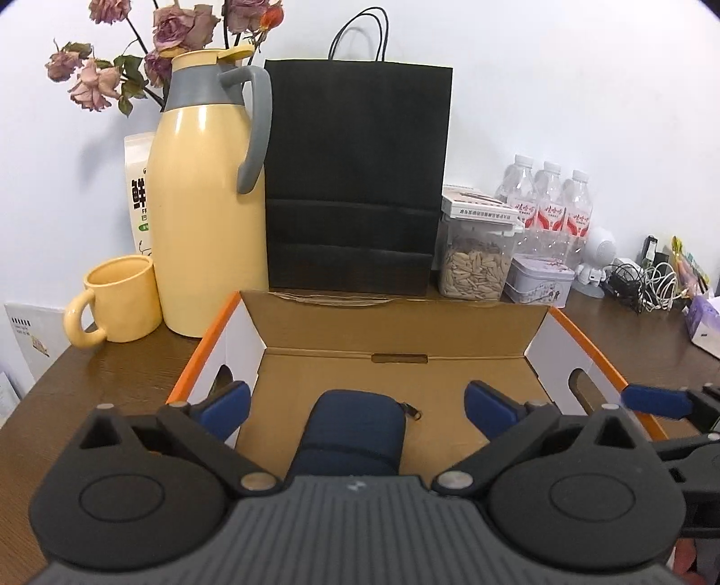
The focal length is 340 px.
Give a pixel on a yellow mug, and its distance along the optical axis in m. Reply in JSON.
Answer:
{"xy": [117, 297], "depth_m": 0.306}

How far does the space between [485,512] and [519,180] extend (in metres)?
0.575

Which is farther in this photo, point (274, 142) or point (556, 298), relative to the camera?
point (556, 298)

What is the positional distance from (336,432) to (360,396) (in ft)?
0.141

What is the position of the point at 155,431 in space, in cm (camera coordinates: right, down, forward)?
(-5.9, 3.8, 8.0)

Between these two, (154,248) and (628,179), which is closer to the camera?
(154,248)

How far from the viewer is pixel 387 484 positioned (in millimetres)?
59

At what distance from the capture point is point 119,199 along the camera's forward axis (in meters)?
0.529

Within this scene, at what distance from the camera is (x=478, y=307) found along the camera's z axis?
0.323 m

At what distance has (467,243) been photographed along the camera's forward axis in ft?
1.481

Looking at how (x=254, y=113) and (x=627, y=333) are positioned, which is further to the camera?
(x=627, y=333)

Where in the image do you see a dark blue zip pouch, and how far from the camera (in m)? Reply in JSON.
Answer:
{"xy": [356, 428], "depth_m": 0.225}

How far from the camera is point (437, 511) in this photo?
50mm

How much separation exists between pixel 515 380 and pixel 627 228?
0.549 m

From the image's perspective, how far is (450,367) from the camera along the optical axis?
0.337 meters

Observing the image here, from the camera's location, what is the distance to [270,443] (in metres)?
0.241

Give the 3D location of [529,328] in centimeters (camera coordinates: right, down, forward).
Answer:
(19.0, 3.1, 33.8)

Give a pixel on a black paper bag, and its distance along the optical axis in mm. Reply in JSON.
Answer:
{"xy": [356, 180], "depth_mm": 430}

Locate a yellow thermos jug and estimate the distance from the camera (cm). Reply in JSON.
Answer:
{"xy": [203, 216], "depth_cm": 29.9}

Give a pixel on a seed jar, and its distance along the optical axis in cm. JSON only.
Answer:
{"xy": [477, 261], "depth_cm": 45.7}

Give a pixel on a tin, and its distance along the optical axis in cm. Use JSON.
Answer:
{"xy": [540, 279], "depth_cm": 46.4}

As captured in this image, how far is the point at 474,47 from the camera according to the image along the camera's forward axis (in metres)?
0.421

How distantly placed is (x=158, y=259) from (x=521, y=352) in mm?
424
